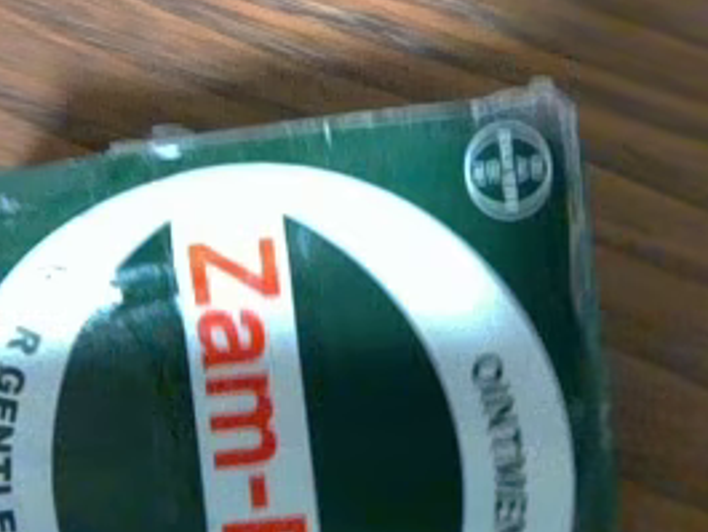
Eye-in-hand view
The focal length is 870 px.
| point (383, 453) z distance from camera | 7.2 cm |
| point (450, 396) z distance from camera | 7.2 cm |
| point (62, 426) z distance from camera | 7.4 cm |
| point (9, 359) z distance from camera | 7.4 cm |
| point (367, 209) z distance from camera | 7.2 cm |
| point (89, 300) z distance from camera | 7.4 cm |
